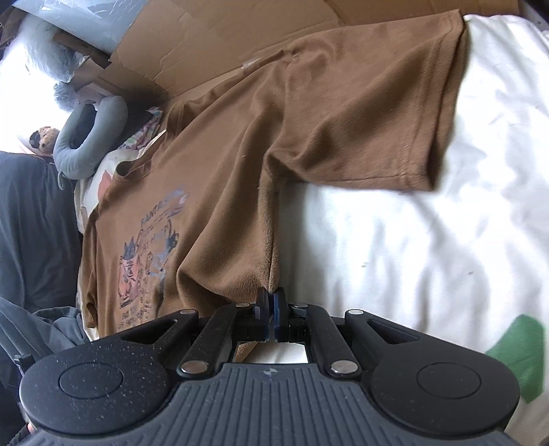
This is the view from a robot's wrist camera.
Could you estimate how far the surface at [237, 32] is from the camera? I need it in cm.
30.2 centimeters

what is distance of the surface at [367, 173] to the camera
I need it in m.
0.154 meters

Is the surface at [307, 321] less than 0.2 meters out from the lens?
yes

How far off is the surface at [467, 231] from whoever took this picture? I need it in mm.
106 millimeters

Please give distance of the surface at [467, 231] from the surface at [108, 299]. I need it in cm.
49.3 centimeters

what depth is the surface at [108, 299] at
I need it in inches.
14.8 inches

